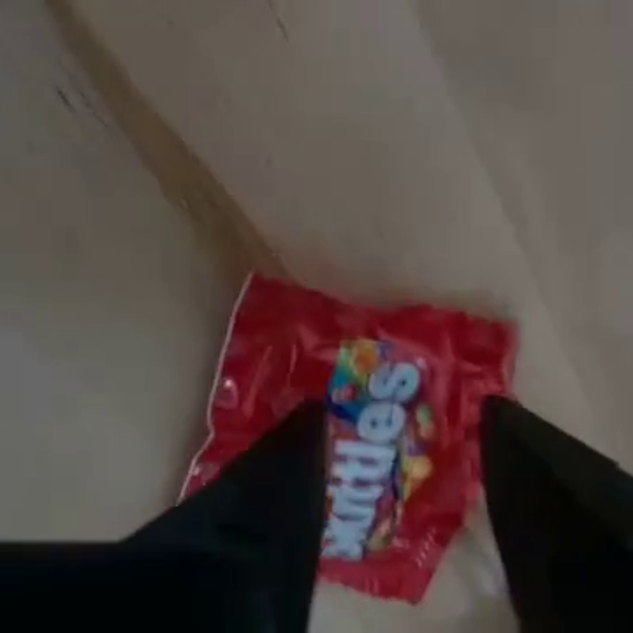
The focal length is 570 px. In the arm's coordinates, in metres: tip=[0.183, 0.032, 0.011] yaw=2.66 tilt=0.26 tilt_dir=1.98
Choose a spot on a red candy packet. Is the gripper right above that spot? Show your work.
Red candy packet: at (400, 366)
Where the gripper would land: (377, 379)
Gap right in the picture ≈ 0.004 m
Gap up in the picture ≈ 0.002 m
Picture right, in the arm's axes = (cos(yaw), sin(yaw)) = (cos(2.66), sin(2.66)) = (-0.886, 0.463)
Picture up, in the arm's axes = (-sin(yaw), cos(yaw)) = (-0.463, -0.886)
Move = gap right * picture right + gap up * picture up = 0.004 * (-0.886, 0.463) + 0.002 * (-0.463, -0.886) = (-0.004, 0.000) m
New position = tip + move = (0.183, 0.032) + (-0.004, 0.000) = (0.179, 0.032) m
Distance to move = sqrt((-0.004)^2 + 0.000^2) = 0.004 m
Lined up (within 0.02 m)? 0.004 < 0.02, so yes
